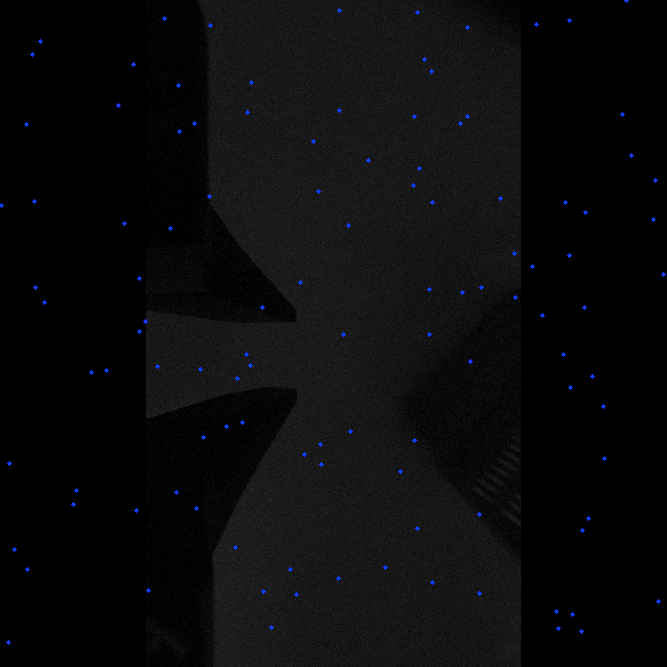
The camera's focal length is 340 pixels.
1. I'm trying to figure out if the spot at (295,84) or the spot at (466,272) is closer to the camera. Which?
the spot at (295,84)
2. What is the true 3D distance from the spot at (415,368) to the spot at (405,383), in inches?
0.4 in
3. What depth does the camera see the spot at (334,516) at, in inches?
7.7 in
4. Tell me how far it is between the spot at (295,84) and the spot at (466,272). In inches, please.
5.5 in
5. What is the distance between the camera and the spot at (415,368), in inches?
8.1 in
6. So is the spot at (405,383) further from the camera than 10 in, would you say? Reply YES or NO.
NO
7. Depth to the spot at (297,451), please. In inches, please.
7.2 in
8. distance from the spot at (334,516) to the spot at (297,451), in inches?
1.9 in
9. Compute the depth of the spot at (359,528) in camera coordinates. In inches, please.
8.0 in
